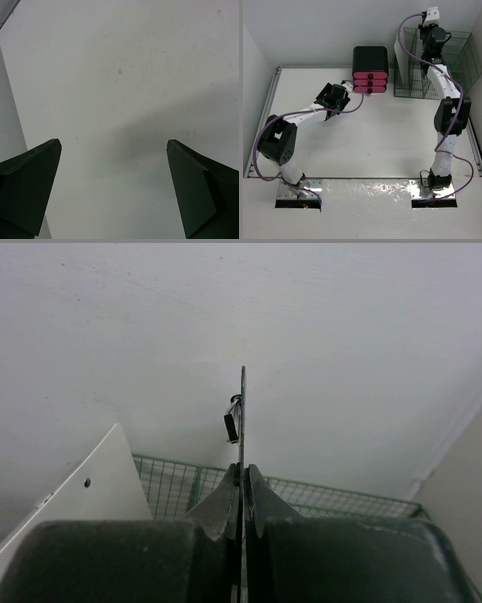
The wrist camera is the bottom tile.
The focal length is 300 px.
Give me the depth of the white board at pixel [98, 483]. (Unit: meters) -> 0.250 m
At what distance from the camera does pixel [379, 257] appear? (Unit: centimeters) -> 24.2 cm
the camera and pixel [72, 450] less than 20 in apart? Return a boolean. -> true
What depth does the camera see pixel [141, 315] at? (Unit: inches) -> 9.8 in
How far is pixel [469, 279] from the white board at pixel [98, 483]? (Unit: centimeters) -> 37.1 cm
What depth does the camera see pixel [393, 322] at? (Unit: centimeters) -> 27.6 cm
